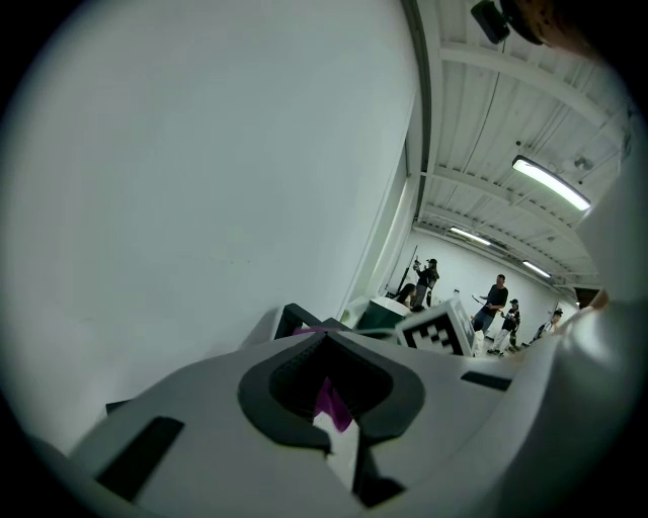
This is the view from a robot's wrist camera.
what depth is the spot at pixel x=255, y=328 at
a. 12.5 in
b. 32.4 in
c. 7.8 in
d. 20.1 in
a
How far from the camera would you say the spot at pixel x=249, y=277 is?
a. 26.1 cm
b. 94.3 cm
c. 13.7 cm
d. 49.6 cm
a
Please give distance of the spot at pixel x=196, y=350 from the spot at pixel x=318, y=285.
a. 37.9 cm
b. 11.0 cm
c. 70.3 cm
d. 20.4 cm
a
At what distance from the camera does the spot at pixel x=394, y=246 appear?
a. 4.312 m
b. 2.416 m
b
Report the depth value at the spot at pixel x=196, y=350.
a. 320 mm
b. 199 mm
b
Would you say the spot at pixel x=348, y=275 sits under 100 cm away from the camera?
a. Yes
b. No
a
